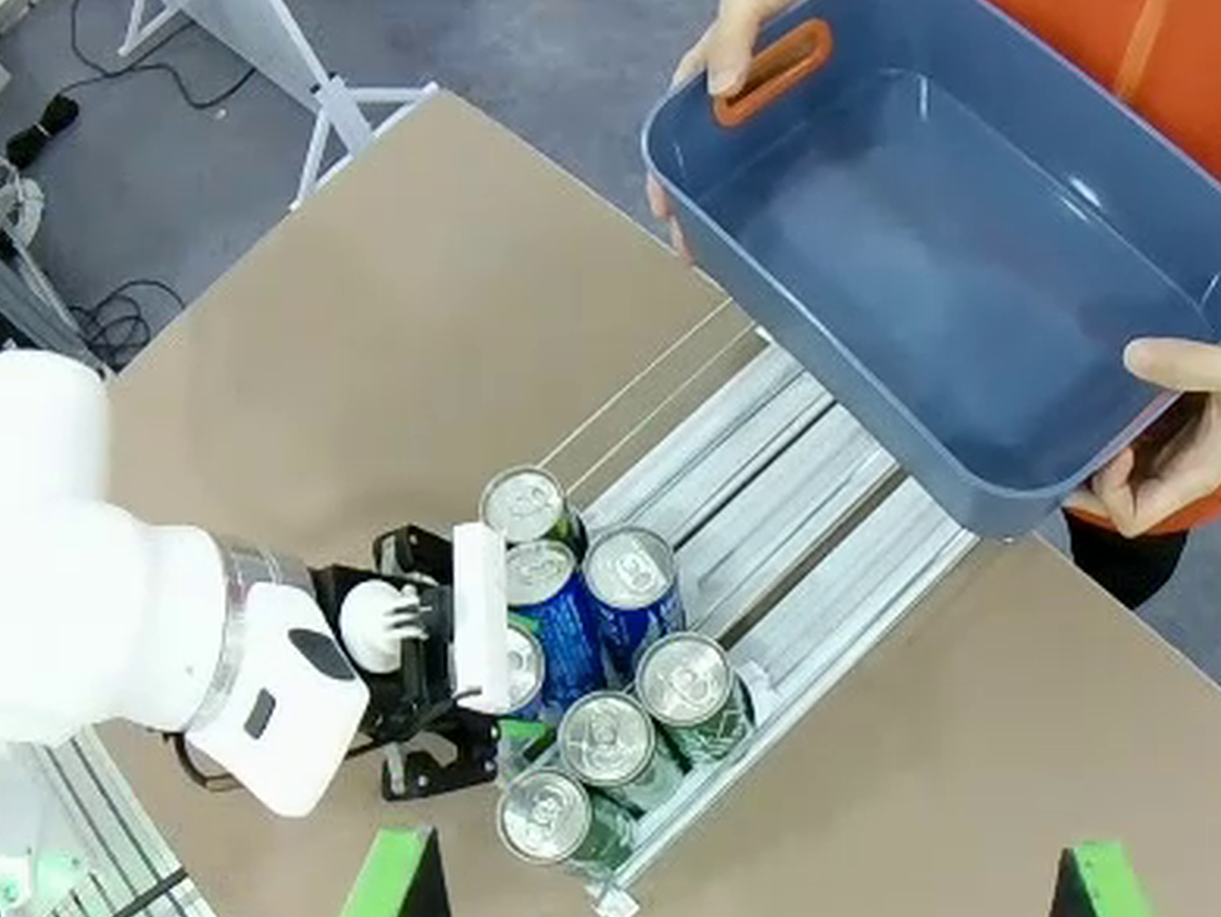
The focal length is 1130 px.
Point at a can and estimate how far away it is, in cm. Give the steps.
Position in the image: (687, 686)
Endpoints: (658, 721), (734, 671)
Apparent size = √((734 - 658)² + (721 - 671)²) = 91 px
True size ≈ 4.8 cm
Depth = focal length × true size / apparent size = 1130 × 4.8 / 91 = 59.6 cm
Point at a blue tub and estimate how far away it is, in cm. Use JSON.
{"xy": [925, 201], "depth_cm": 61.2}
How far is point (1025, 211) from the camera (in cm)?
59.7
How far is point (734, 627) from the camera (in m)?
0.752
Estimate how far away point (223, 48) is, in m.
2.308
